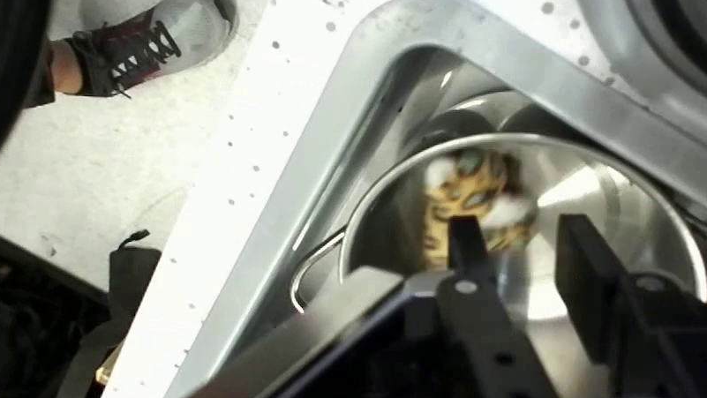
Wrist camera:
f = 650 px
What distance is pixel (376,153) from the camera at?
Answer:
22.9 cm.
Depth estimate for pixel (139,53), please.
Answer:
87.0 cm.
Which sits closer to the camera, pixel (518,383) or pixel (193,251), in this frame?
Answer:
Pixel (518,383).
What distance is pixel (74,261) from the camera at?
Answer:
127.8 cm.
